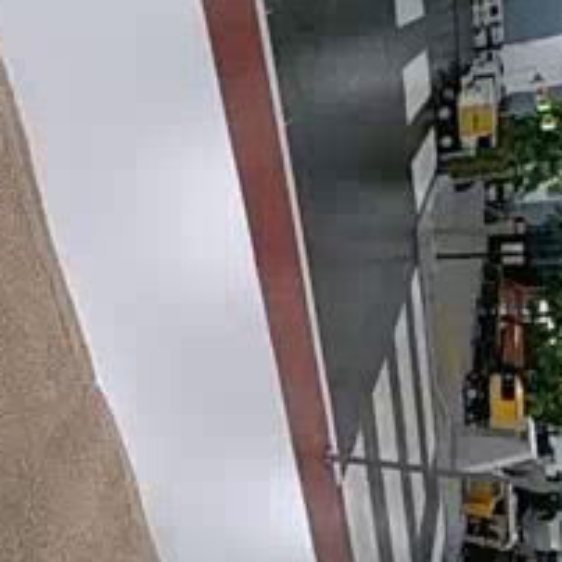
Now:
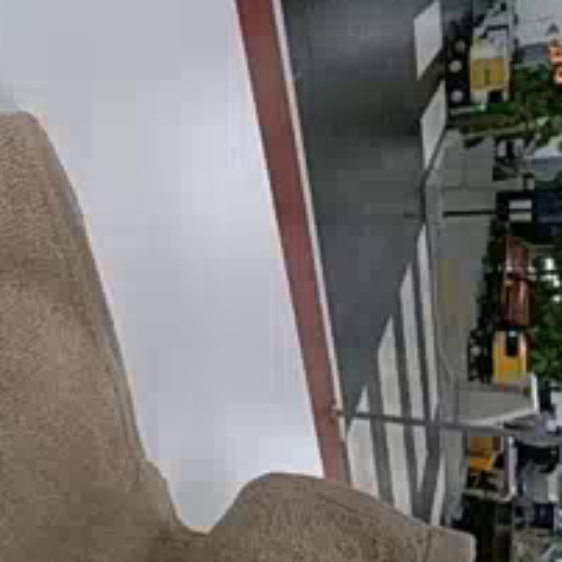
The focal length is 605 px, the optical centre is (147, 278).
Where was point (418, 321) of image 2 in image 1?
[413, 365]
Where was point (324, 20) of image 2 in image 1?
[314, 68]
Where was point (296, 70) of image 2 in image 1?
[287, 116]
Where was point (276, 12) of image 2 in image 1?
[267, 61]
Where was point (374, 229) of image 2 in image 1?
[366, 272]
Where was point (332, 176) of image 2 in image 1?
[323, 219]
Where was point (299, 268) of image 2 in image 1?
[291, 310]
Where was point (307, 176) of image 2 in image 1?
[298, 219]
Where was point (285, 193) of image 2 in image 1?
[276, 236]
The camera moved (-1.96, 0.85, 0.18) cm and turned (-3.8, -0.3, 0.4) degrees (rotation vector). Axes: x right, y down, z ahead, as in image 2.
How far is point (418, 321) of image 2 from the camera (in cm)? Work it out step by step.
Same point in image 1: (413, 365)
Lens distortion: small
With the camera's turn undone = (413, 365) rotated by (3.8, 0.3, -0.4) degrees = (415, 323)
Parallax in x = 415 - 418 = -3 px, too small to triangulate
Depth by eye: about 518.6 cm
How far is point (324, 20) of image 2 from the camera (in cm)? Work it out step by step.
Same point in image 1: (314, 68)
Lens distortion: small
With the camera's turn undone = (314, 68) rotated by (3.8, 0.3, -0.4) degrees = (320, 20)
Parallax in x = 320 - 324 = -4 px, too small to triangulate
Depth by eye: about 318.5 cm
